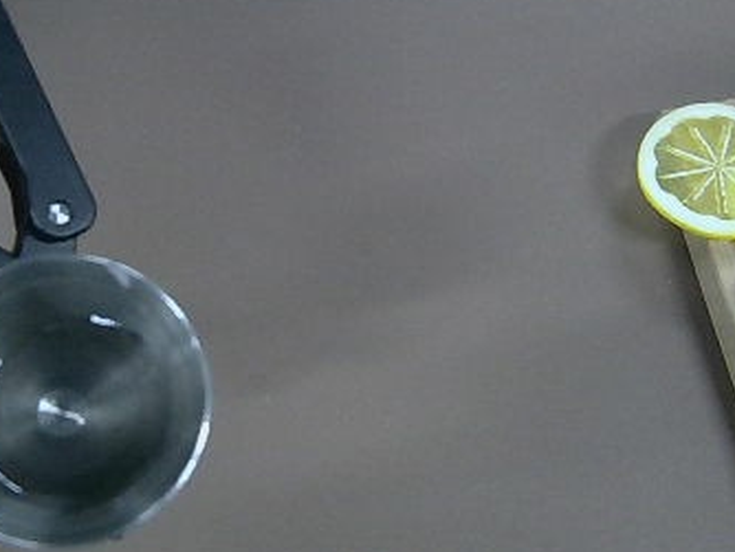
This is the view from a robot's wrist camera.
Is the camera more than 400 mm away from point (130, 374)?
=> No.
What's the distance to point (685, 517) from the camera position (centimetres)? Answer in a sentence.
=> The estimated depth of point (685, 517) from the camera is 38.9 cm.
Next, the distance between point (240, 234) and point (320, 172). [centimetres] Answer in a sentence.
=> The actual distance between point (240, 234) and point (320, 172) is close to 4.3 cm.
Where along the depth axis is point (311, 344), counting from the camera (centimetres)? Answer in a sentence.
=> Relative to the camera, point (311, 344) sits at a depth of 40.0 cm.
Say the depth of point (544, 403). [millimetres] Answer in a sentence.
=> Point (544, 403) appears at a camera distance of 399 mm.
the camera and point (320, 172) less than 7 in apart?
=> No.
